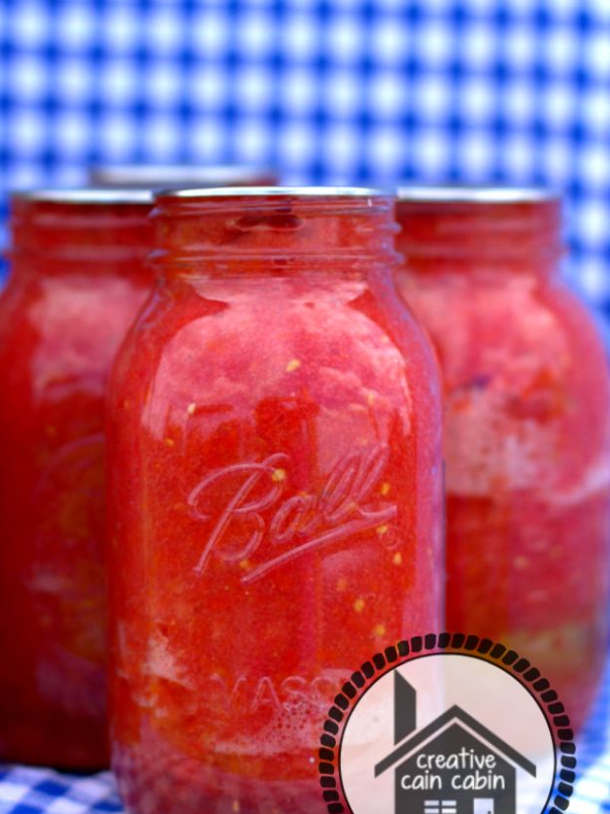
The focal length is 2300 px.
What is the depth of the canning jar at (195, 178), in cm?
77.0
